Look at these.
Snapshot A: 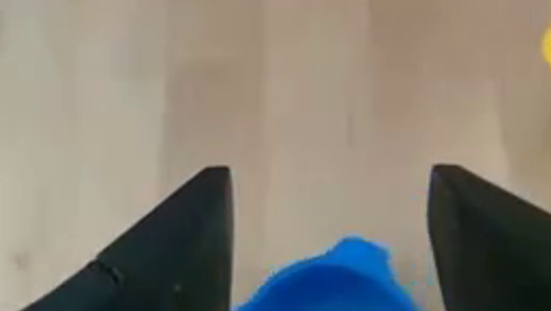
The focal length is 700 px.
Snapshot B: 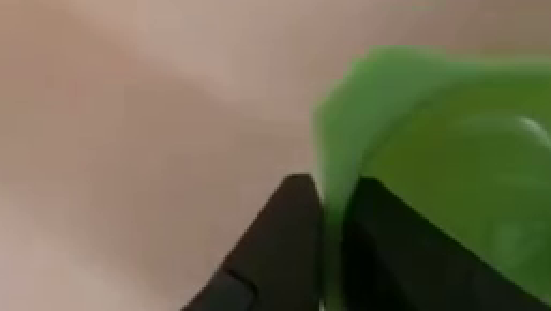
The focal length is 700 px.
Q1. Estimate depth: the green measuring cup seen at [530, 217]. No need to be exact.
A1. 11 centimeters

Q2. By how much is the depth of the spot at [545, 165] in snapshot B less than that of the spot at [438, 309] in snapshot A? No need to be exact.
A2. 15 centimeters

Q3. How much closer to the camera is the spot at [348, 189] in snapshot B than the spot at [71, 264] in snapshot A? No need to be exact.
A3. 20 centimeters

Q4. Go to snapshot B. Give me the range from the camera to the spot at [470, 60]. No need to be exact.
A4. 11 centimeters

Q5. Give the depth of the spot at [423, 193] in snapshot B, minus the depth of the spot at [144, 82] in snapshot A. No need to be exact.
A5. -21 centimeters

